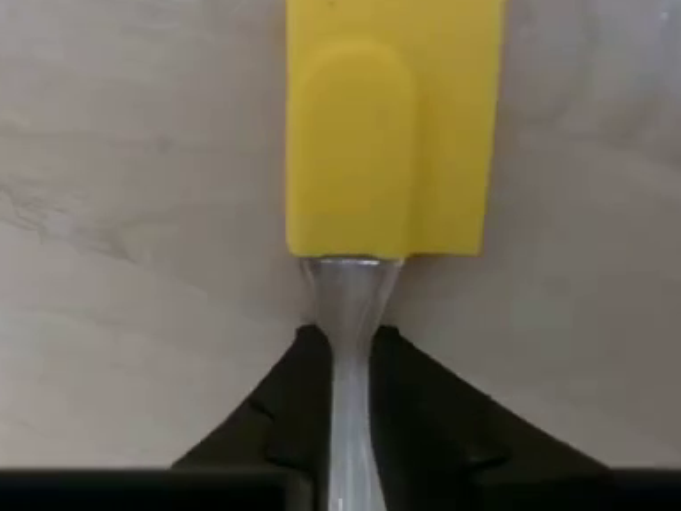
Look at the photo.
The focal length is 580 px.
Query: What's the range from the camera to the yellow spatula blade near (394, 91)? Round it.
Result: 8 cm.
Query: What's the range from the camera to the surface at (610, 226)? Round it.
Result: 9 cm.
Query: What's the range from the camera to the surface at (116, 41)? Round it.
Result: 8 cm.
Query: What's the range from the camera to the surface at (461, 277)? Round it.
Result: 10 cm.
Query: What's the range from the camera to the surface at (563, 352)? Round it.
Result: 10 cm.
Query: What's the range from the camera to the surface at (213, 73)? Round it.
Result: 8 cm.
